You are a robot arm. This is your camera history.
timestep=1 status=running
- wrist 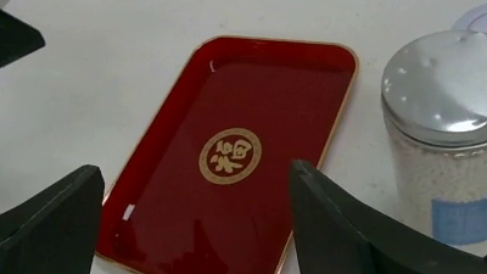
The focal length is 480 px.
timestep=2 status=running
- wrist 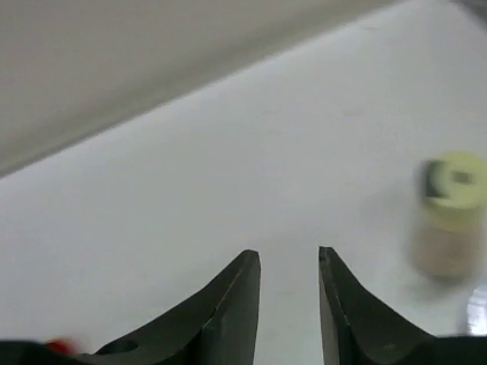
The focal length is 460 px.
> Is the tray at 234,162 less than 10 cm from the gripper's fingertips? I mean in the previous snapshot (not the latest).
No.
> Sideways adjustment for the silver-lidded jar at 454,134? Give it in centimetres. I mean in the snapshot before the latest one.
Best guess: 10.1 cm to the right.
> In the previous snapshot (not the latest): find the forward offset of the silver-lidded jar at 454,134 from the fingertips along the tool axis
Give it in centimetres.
3.1 cm or so.
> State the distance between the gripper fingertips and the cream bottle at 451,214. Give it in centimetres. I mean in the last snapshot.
Roughly 18.6 cm.
